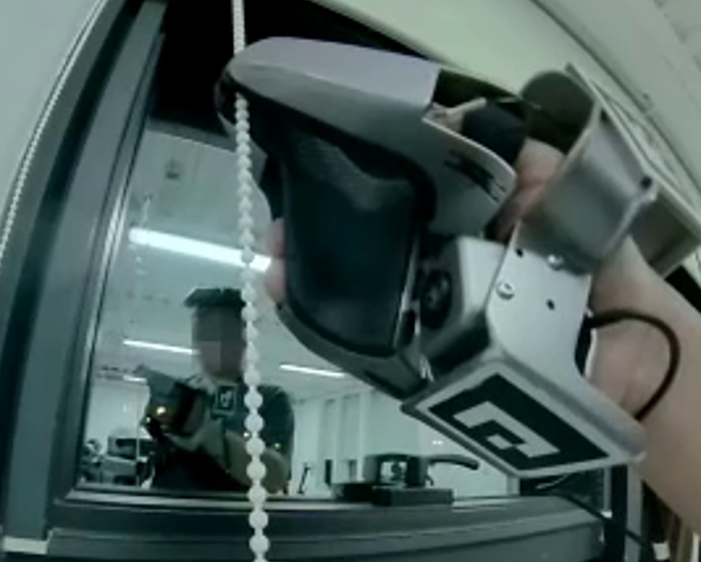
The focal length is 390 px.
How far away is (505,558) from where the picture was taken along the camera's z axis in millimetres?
421

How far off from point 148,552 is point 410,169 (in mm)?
303

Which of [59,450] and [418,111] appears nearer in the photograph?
[418,111]

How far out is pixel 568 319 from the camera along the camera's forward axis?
0.11 metres

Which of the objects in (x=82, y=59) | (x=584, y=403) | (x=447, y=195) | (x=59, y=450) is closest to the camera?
(x=584, y=403)

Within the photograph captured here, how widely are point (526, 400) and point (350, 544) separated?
30.5 cm

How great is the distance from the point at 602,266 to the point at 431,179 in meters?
0.06

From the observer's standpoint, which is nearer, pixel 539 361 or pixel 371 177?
pixel 539 361

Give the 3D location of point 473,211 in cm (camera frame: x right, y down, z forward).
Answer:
(4.0, -2.3, 13.5)

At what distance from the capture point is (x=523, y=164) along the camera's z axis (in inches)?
5.18

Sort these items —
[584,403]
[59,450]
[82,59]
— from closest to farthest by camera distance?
1. [584,403]
2. [59,450]
3. [82,59]

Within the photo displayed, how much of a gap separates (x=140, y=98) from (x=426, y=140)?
0.40 metres

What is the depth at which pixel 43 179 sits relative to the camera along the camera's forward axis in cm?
26.1

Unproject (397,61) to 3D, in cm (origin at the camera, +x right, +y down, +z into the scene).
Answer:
(1.7, -7.3, 13.3)

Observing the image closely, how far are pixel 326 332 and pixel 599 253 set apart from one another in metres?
0.09

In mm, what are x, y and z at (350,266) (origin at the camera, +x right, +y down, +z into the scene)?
(0, -5, 143)

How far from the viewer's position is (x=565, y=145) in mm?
137

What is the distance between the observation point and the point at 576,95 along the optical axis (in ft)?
0.44

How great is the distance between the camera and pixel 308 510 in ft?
1.07

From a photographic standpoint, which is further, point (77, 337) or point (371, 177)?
point (77, 337)

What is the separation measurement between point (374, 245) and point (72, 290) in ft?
0.84

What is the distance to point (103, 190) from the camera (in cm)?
31.3

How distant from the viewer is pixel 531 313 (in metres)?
0.11
